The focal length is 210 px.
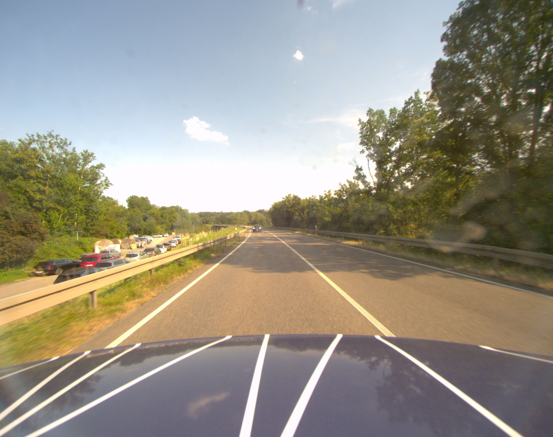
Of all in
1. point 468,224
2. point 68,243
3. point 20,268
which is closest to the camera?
point 468,224

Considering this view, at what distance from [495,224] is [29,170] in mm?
49329

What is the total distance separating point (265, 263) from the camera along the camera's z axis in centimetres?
909

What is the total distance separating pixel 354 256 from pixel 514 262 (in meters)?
5.36

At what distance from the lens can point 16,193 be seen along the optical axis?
2399cm

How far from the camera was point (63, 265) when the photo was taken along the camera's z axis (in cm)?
1980

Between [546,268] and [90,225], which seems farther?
[90,225]

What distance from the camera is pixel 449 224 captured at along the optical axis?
32.9 feet

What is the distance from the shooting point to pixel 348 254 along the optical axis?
11127mm

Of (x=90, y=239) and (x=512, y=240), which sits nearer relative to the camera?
(x=512, y=240)

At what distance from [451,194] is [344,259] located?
6105 millimetres

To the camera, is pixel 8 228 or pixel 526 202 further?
pixel 8 228

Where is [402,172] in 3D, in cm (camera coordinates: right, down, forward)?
(1051, -383, 1869)

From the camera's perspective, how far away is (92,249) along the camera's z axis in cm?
3221

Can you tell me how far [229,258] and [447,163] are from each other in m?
12.0

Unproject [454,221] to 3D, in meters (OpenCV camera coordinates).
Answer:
(8.94, 0.20, 11.23)

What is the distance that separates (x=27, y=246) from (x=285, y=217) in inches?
2018

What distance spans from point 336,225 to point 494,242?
1957 centimetres

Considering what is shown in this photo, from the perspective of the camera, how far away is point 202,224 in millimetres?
74926

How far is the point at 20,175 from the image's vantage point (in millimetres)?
29523

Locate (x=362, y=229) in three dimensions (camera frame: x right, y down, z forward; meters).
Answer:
(7.45, 0.97, 19.05)

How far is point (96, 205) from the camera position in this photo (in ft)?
132

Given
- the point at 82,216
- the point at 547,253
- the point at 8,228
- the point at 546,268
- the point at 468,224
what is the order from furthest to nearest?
the point at 82,216 → the point at 8,228 → the point at 468,224 → the point at 547,253 → the point at 546,268
